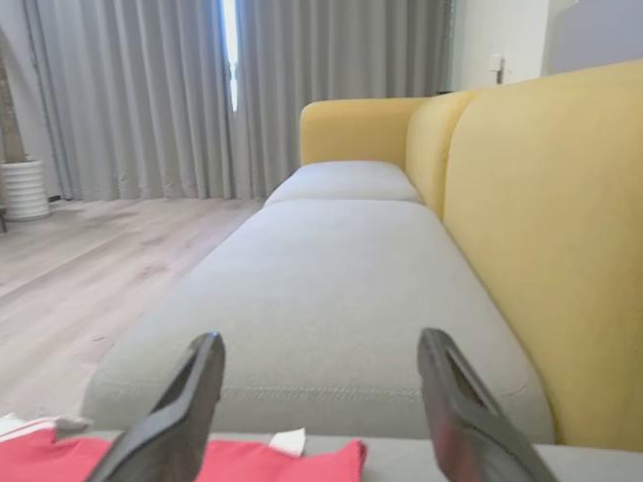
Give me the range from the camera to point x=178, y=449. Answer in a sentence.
Point x=178, y=449 is at a depth of 3.0 inches.

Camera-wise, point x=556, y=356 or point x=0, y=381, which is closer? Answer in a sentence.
Of point x=556, y=356 and point x=0, y=381, the lower depth value goes to point x=556, y=356.

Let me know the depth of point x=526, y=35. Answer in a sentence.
Looking through the camera, point x=526, y=35 is about 68.6 inches away.

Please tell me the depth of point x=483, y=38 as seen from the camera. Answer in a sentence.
Looking through the camera, point x=483, y=38 is about 94.6 inches away.

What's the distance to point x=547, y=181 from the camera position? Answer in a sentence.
Point x=547, y=181 appears at a camera distance of 25.7 inches.

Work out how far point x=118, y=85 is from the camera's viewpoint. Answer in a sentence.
From the lens, point x=118, y=85 is about 140.7 inches away.

